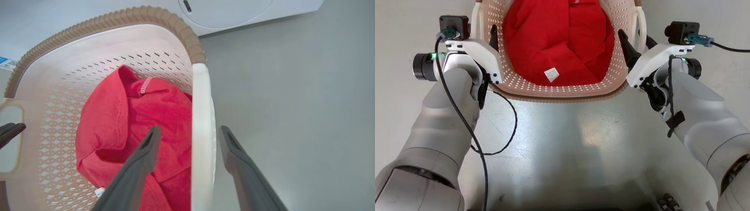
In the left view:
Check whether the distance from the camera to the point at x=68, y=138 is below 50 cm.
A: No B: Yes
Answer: B
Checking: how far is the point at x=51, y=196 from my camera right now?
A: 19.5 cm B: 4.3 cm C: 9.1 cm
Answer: A
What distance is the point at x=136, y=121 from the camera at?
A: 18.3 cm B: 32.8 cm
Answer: A
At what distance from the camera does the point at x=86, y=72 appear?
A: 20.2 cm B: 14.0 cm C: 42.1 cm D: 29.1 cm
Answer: A
